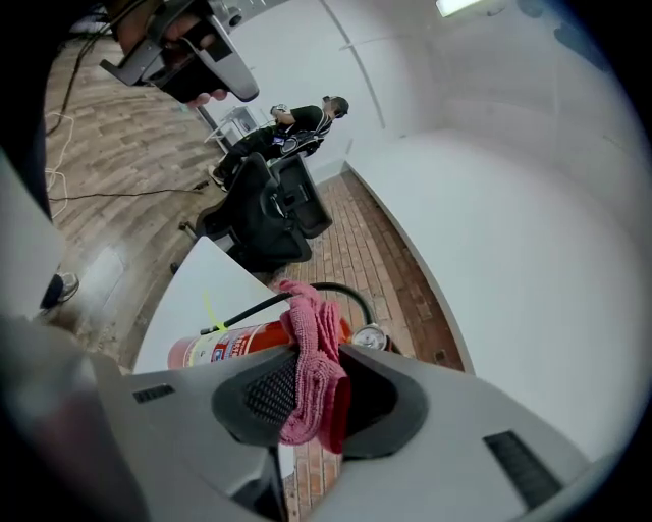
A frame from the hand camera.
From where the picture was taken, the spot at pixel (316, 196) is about 49 centimeters away.
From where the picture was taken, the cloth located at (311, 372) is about 8 centimeters away.
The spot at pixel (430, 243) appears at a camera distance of 58 centimeters.
